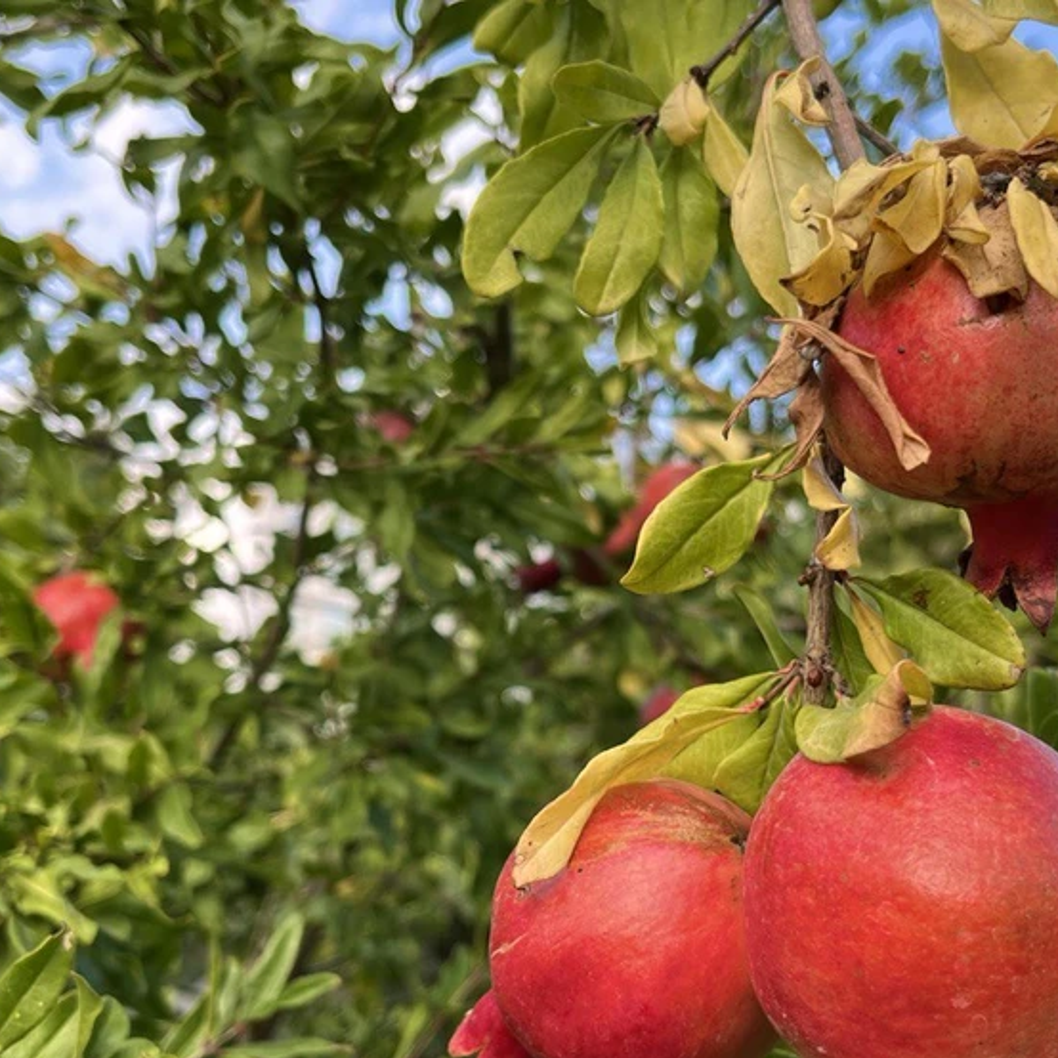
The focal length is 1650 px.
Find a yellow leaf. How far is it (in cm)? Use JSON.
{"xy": [774, 197], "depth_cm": 36.9}
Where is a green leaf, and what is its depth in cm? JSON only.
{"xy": [623, 235], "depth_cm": 42.1}
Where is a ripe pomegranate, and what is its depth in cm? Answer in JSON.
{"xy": [974, 925], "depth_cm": 29.3}
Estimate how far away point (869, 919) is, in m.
0.298
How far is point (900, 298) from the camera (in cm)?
31.9
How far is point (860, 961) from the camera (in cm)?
29.9
